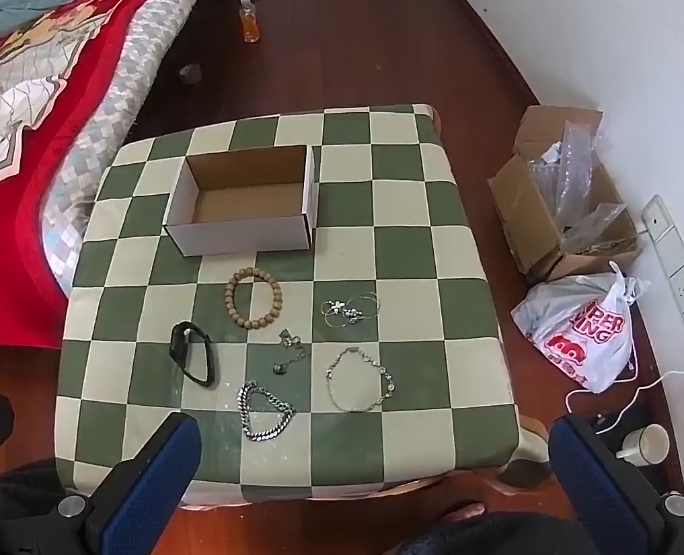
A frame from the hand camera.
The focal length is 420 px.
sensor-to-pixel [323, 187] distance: 0.561 m
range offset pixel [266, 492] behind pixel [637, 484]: 0.316 m
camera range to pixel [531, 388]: 0.815 m
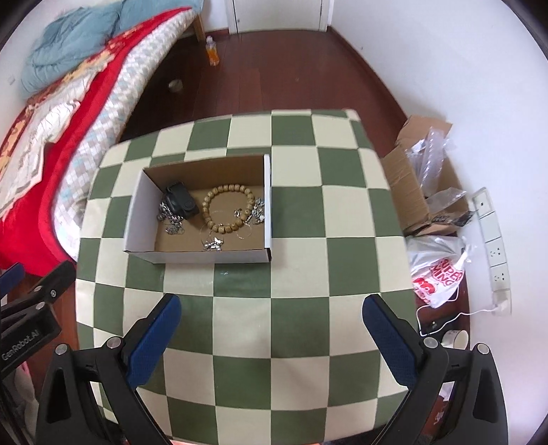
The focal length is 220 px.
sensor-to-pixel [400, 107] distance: 0.891 m
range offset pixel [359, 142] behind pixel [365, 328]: 0.105 m
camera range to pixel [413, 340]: 0.064 m
